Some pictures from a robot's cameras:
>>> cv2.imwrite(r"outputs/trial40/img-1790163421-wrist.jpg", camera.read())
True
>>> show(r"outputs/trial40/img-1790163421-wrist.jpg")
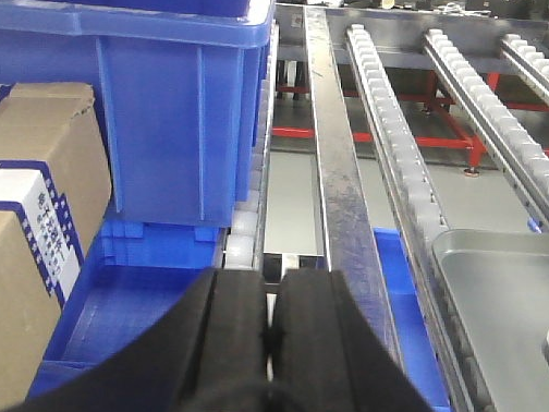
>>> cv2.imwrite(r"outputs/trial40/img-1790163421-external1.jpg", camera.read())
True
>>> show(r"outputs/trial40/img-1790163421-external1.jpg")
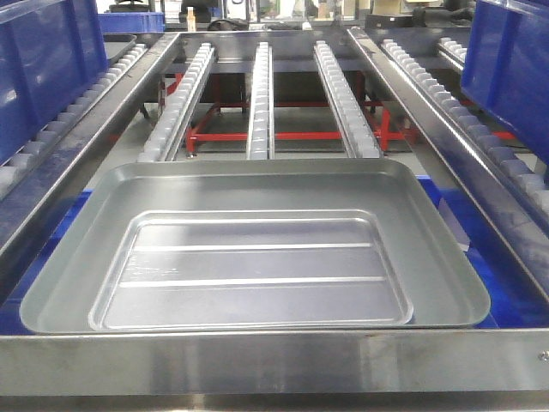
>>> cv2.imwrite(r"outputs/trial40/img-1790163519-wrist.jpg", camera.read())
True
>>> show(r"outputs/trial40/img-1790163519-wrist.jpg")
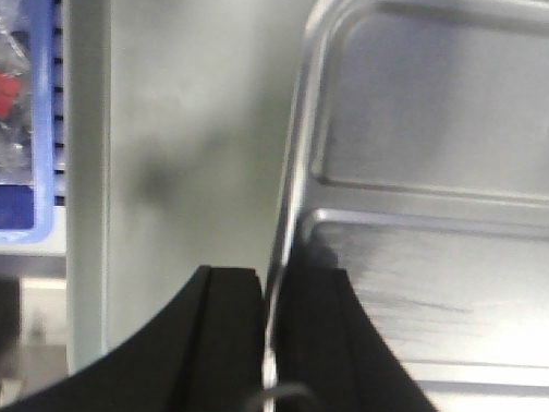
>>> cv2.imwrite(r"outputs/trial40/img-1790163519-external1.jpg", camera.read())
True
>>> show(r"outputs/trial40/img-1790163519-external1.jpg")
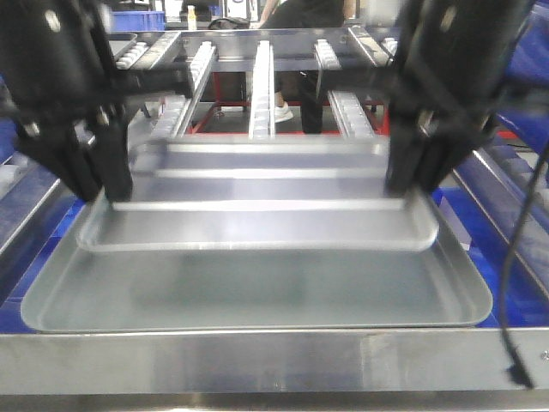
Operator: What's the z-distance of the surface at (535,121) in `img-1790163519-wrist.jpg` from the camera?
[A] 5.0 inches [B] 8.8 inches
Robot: A
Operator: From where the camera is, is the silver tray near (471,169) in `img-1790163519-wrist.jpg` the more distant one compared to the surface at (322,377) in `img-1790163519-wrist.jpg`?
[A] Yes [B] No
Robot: A
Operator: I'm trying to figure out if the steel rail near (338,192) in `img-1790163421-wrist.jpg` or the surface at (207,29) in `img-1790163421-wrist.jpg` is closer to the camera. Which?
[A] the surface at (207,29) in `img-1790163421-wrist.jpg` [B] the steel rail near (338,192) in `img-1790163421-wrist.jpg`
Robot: A
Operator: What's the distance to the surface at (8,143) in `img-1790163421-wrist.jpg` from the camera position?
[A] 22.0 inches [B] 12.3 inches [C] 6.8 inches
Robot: B
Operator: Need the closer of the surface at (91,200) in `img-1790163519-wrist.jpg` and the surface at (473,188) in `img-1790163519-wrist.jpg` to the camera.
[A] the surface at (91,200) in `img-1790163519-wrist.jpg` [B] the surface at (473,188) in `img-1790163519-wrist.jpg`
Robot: B
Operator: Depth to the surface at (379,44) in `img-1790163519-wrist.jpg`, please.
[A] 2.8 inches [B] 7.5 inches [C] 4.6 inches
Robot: C
